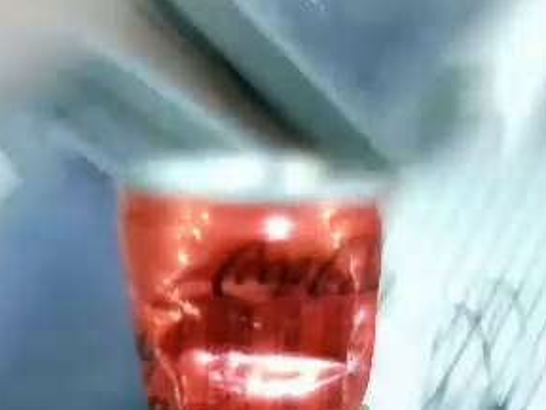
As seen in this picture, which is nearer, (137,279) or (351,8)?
(137,279)

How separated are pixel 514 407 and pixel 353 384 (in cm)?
67.3

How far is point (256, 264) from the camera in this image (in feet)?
0.36

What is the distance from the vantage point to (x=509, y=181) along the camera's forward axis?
72.5cm

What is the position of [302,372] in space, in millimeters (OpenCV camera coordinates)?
(5, 28, 113)

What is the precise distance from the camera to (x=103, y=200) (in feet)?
1.30

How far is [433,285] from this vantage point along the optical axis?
668 millimetres

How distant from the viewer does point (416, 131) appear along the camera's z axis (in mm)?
434

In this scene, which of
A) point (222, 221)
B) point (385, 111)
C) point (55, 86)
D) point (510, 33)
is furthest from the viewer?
point (385, 111)

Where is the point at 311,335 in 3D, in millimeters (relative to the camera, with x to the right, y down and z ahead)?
(7, 21, 112)

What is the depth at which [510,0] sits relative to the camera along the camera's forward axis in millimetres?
452

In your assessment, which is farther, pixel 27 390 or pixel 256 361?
pixel 27 390

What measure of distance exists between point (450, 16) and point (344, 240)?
44.5cm

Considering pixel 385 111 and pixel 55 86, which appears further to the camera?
pixel 385 111

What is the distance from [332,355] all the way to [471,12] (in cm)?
46.4

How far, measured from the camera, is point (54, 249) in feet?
1.25

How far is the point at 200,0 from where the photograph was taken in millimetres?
353

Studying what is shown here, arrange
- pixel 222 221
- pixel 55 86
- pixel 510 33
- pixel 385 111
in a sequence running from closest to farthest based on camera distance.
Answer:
1. pixel 222 221
2. pixel 55 86
3. pixel 510 33
4. pixel 385 111

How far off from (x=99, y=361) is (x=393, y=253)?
33.9 cm

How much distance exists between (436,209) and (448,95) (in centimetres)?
25.8

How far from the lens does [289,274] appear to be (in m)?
0.11

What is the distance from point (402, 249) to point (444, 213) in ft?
0.21

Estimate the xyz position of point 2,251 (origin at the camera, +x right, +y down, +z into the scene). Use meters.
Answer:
(-0.153, 0.024, 0.369)
